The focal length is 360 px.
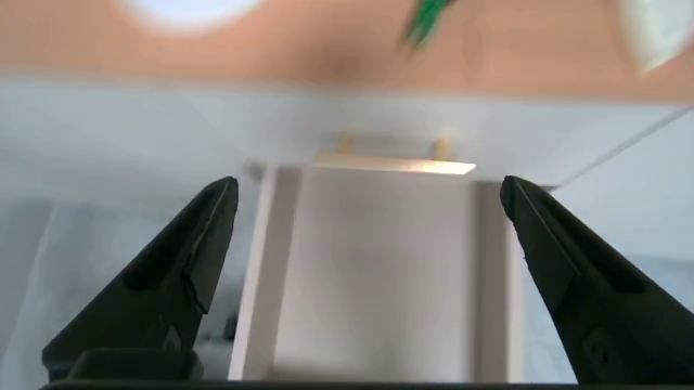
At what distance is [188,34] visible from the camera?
0.25 m

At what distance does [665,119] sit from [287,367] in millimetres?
567

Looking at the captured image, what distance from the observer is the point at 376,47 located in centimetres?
24.1

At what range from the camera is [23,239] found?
3.308ft

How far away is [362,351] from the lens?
0.57 metres

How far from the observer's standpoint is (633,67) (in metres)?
0.23

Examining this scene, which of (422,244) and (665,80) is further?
(422,244)

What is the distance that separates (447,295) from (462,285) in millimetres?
31

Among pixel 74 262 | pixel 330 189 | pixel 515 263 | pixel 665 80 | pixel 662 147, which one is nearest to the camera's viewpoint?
pixel 665 80

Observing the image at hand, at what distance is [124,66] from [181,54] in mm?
42

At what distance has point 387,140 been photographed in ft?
1.10

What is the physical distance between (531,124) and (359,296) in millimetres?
415

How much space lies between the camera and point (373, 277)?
0.61 metres

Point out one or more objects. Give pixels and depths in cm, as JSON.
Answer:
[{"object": "drawer", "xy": [378, 293], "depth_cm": 60.3}]

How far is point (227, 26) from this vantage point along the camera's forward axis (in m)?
0.24

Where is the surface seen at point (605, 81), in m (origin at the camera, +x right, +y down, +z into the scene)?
(0.167, -0.072, 0.226)

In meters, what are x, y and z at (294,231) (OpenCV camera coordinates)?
(-0.089, 0.066, 0.623)

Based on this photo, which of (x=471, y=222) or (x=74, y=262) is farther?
(x=74, y=262)
